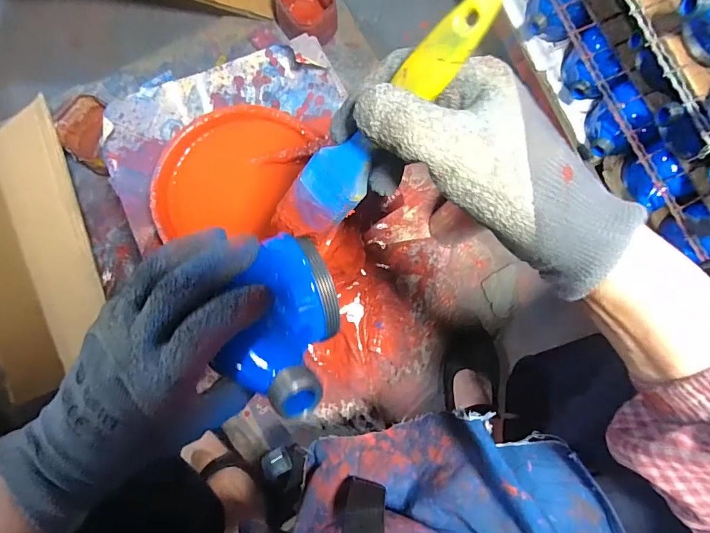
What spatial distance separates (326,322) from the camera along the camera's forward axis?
0.262 m

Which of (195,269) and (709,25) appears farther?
(709,25)

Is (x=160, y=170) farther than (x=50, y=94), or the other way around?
(x=50, y=94)

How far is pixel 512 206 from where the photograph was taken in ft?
0.588

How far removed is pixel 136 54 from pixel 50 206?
0.307 meters

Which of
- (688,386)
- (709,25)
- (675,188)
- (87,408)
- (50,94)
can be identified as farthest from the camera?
(50,94)

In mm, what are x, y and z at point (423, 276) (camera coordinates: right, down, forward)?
(104, 15, 649)

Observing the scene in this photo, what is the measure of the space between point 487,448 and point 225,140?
1.207 feet

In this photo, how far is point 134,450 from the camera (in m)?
0.242

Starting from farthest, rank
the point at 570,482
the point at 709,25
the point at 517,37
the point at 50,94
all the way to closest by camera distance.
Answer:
the point at 50,94, the point at 517,37, the point at 709,25, the point at 570,482

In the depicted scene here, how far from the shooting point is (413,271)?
647mm

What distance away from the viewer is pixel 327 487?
38.9 centimetres

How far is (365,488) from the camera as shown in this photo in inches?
14.79

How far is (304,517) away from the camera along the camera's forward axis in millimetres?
344

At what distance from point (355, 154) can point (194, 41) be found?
639 mm

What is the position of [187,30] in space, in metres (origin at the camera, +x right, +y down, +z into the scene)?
(-0.281, -0.397, 0.708)

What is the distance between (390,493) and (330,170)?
30.7 centimetres

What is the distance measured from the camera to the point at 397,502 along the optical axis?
0.385 metres

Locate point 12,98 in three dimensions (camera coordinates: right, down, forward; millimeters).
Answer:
(-548, -269, 677)

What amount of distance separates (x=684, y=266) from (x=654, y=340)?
36mm

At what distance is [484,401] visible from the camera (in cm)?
58.9

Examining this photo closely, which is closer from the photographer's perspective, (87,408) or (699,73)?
(87,408)

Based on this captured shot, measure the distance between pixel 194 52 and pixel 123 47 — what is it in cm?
12.3
